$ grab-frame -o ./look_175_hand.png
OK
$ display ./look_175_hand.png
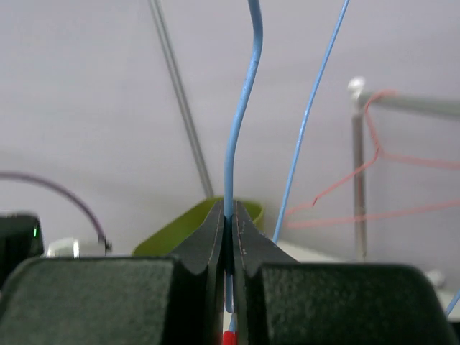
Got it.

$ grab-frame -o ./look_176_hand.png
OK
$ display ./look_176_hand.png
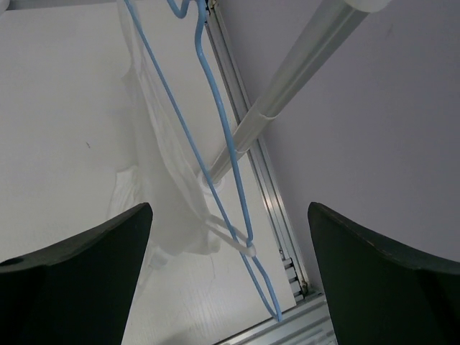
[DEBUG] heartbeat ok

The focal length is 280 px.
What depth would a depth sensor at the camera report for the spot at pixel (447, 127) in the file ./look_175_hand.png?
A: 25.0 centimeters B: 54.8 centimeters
B: 54.8 centimeters
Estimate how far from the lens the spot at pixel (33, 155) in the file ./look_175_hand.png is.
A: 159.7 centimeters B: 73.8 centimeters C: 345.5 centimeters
B: 73.8 centimeters
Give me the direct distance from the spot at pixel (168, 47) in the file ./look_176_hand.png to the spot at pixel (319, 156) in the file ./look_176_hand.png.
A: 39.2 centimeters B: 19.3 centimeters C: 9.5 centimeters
A: 39.2 centimeters
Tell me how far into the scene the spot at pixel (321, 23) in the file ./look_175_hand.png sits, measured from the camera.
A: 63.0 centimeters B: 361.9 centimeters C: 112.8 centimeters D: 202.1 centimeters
A: 63.0 centimeters
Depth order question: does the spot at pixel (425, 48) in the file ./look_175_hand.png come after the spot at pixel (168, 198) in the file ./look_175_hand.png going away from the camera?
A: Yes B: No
B: No
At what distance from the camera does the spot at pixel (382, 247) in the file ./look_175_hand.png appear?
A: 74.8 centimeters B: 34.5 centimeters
A: 74.8 centimeters
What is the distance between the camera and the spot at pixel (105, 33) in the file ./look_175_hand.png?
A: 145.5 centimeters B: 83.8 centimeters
B: 83.8 centimeters
